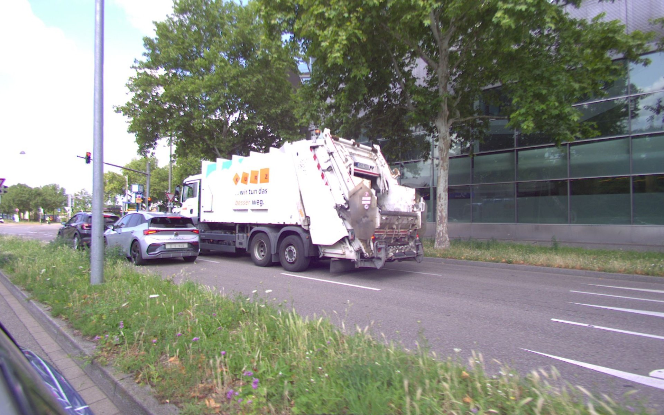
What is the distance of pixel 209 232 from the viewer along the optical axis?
345 inches

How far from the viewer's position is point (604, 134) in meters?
14.3

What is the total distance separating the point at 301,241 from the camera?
9.25m

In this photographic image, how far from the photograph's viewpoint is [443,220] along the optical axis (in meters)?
6.48

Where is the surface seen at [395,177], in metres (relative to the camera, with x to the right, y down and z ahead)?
(1.42, -0.58, 7.20)

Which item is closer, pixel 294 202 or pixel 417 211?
pixel 417 211

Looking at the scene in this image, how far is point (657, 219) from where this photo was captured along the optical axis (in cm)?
1659

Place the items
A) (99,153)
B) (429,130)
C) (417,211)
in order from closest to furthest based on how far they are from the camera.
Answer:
1. (417,211)
2. (429,130)
3. (99,153)

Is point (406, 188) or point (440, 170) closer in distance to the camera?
point (406, 188)

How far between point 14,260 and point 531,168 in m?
28.4

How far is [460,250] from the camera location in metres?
7.07

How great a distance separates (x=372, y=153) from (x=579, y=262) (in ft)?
25.5

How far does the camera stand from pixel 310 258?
29.8ft

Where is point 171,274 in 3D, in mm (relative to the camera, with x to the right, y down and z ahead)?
(-3790, 1608, 8416)

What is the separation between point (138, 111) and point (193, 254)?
443cm

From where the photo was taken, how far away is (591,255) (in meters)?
12.4

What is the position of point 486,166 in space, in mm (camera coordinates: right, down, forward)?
(5993, -1442, 12973)

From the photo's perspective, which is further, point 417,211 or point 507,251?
point 507,251

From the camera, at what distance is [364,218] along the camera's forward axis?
7679mm

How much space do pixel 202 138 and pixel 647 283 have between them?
24733 mm

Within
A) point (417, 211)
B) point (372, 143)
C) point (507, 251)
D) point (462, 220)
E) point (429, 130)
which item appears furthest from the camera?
point (429, 130)

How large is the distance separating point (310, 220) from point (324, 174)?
1.29m

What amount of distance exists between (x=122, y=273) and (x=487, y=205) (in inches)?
310
